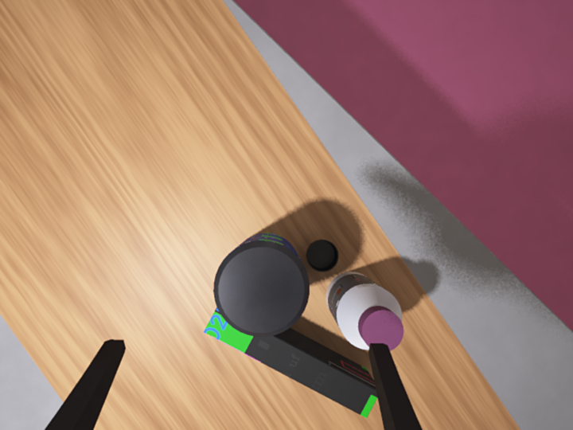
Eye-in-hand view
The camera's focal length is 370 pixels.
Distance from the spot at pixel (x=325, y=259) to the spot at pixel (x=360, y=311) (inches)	3.8
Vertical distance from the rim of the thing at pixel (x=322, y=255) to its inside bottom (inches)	0.6
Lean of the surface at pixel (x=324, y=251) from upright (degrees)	90
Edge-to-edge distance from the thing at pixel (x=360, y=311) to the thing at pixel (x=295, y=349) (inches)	1.2
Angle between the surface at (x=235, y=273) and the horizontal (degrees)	0
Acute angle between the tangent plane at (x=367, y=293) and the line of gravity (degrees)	30
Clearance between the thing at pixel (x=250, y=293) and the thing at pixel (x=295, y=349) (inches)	0.4
